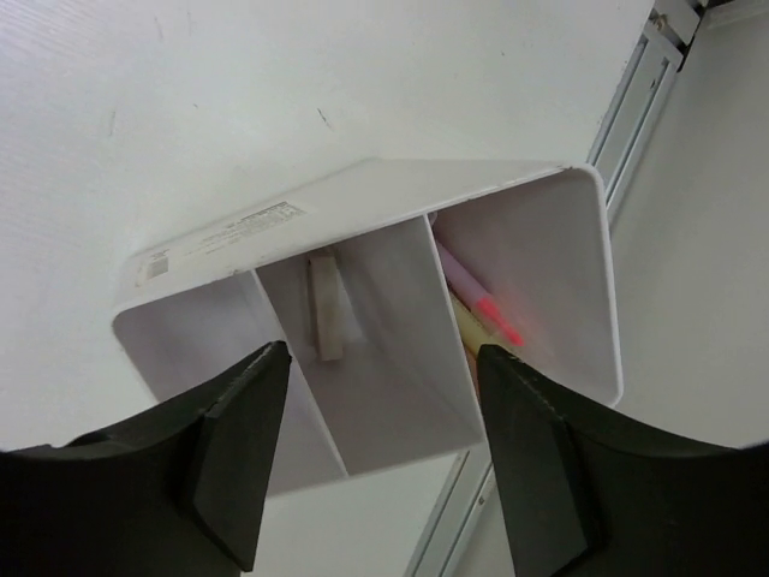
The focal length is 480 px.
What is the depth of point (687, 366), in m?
0.339
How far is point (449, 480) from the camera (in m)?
0.375
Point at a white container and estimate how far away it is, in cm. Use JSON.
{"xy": [214, 293], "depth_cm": 22.7}
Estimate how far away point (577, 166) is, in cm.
14.0
